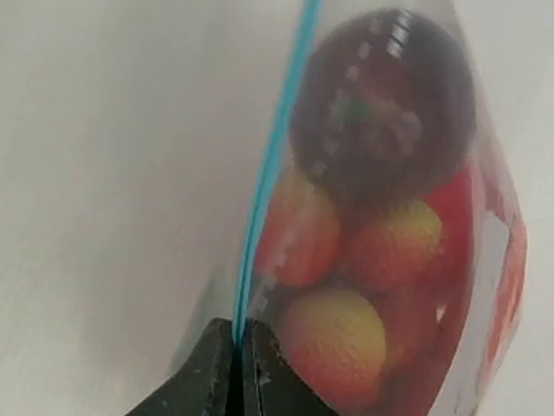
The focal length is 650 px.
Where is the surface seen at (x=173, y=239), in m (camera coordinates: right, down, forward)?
(-0.053, 0.016, 0.326)

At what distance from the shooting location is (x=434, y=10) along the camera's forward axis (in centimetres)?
37.4

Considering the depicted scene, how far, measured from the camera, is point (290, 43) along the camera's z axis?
34.3 cm

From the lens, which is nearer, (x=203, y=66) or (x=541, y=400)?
(x=203, y=66)

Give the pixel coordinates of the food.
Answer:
[339, 334]

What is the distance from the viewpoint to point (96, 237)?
1.020 feet

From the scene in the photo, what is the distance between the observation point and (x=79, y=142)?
30.6 centimetres

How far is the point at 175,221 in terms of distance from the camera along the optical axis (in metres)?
0.325

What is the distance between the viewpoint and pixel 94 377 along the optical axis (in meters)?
0.314

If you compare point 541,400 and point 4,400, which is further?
point 541,400

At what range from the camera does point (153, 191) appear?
0.320 metres

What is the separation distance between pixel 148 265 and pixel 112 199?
3.8cm

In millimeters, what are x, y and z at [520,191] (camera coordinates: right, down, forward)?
(152, -10, 408)

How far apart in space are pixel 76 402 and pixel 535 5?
35.0cm

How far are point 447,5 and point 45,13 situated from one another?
0.222 metres

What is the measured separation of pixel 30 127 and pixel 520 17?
0.955ft

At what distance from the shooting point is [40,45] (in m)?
0.297

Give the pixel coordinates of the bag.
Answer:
(385, 255)

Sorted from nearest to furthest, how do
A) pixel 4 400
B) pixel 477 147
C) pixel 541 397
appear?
pixel 4 400 → pixel 477 147 → pixel 541 397

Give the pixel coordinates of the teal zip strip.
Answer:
(293, 79)
